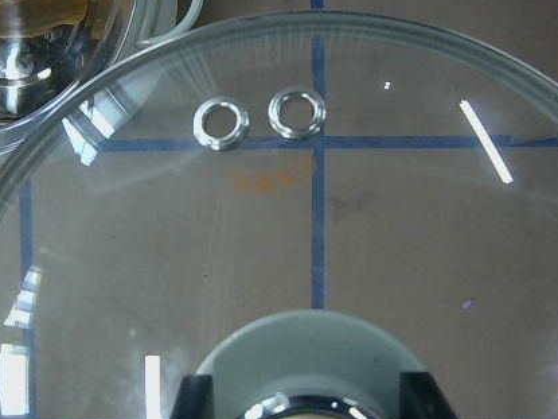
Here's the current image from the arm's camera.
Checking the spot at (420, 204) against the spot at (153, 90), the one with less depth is the spot at (153, 90).
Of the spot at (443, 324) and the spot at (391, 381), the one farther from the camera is the spot at (443, 324).
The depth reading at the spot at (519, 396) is 0.526 meters.
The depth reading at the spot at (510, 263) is 0.510 meters.
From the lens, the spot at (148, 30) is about 0.381 meters away.
